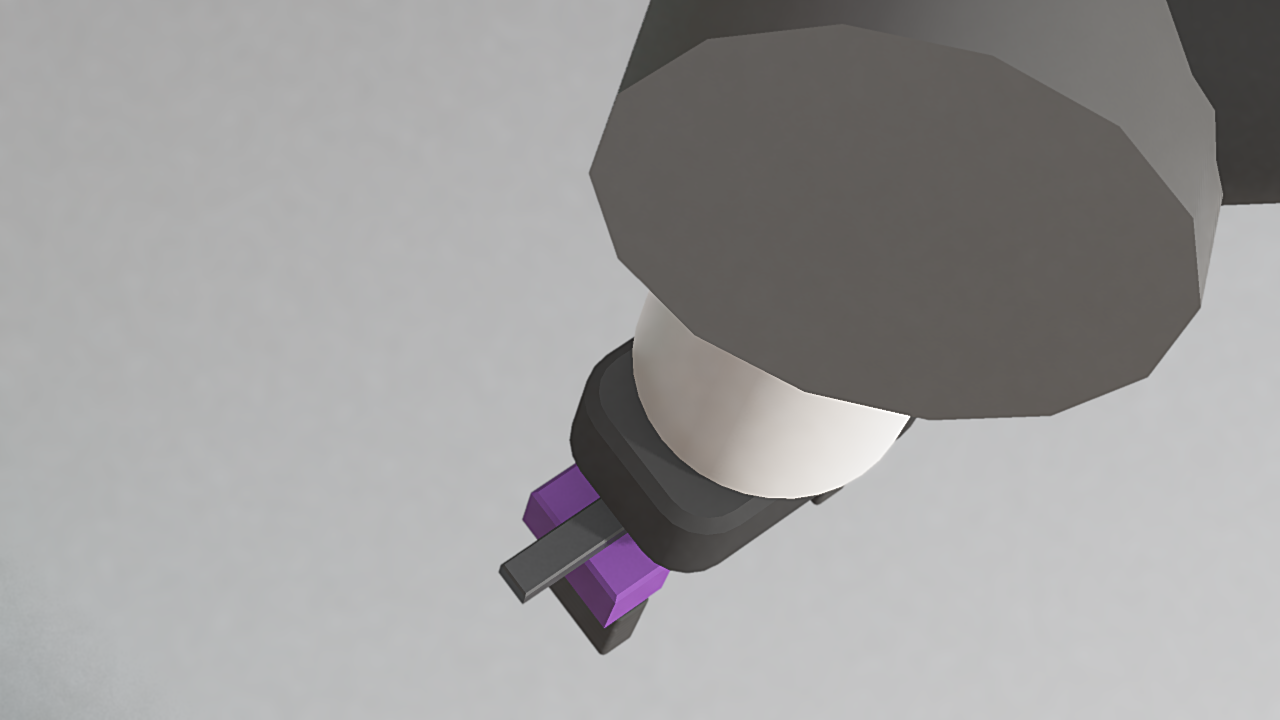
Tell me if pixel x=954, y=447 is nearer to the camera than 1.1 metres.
No
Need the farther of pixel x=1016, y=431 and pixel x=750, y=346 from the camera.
Pixel x=1016, y=431
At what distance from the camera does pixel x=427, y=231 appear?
2.07 metres
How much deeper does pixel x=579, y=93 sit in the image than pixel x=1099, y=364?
1.74 metres
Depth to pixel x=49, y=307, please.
2.04 metres
